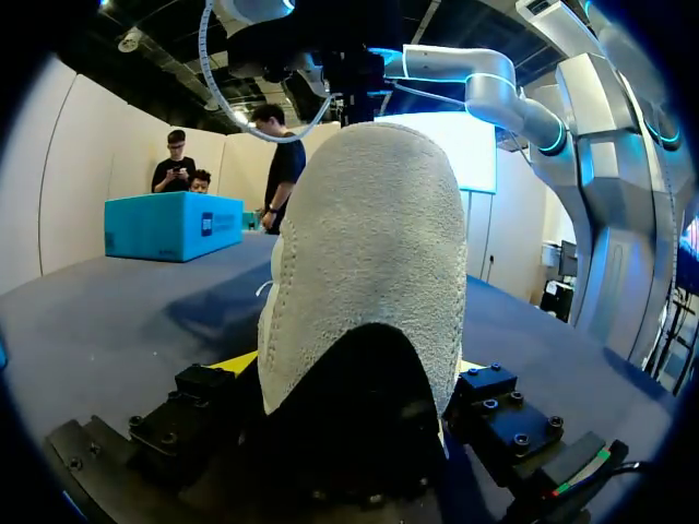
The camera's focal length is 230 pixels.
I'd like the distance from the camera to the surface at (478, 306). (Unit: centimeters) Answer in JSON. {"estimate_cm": 30.1}
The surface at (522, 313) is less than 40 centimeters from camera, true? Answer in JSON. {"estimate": true}
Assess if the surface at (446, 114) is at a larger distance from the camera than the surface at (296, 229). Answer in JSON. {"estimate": true}
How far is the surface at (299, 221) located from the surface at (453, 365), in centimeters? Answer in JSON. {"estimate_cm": 7.9}
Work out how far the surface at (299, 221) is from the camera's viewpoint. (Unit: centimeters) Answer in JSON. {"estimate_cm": 8.4}
